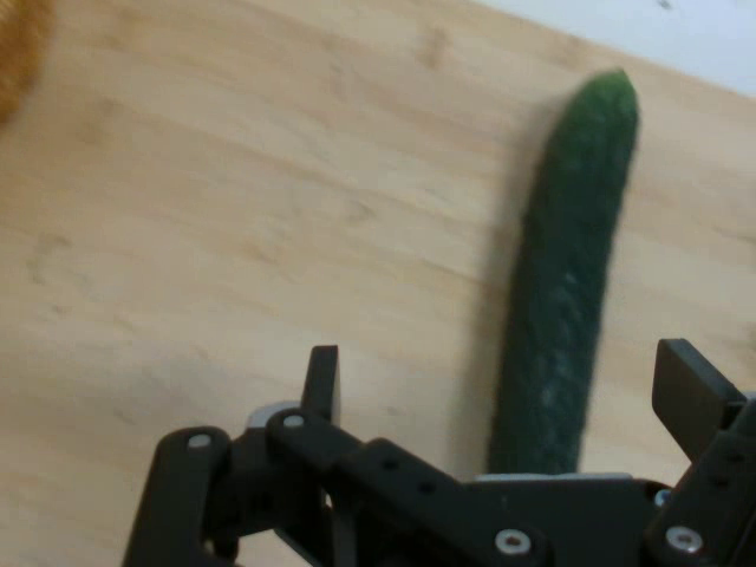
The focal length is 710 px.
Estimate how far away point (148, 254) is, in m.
0.30
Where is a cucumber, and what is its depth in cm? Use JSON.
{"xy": [575, 197], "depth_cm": 30.8}
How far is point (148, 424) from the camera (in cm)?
28.0
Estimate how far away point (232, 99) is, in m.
0.33
